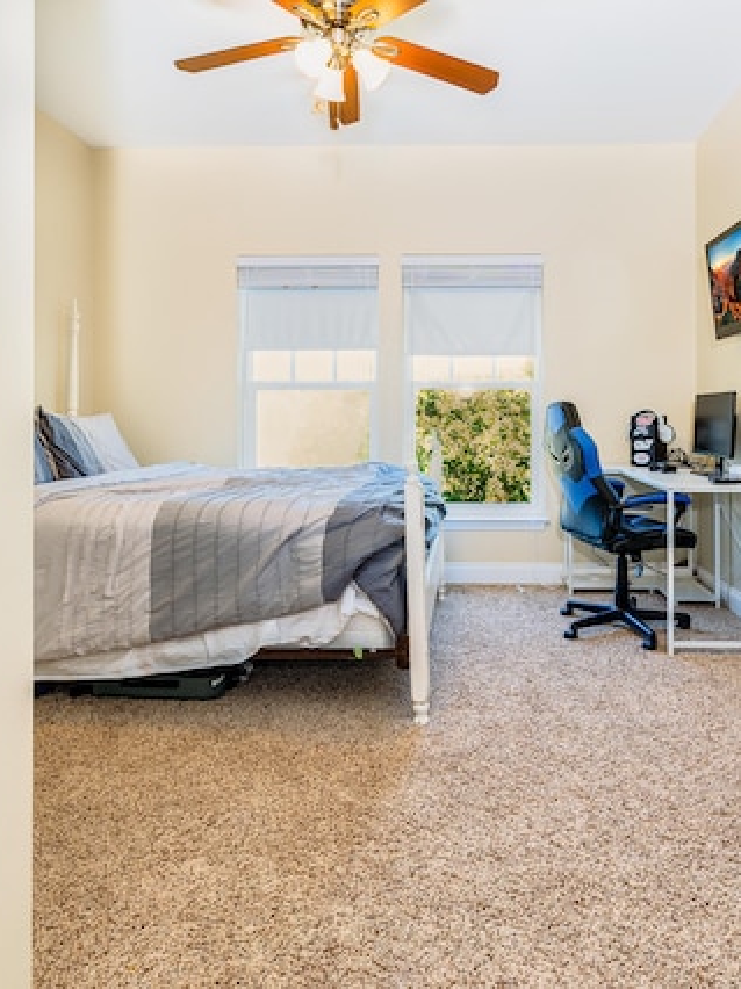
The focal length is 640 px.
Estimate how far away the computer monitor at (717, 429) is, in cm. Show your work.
Opposite edges: (717, 392), (713, 457)
Physical span: about 33.4 cm
Span in the image = sqrt((717 - 713)^2 + (457 - 392)^2) = 65 px
Depth = focal length * physical span / span in the image = 640 * 33.4 / 65 = 328.9 cm
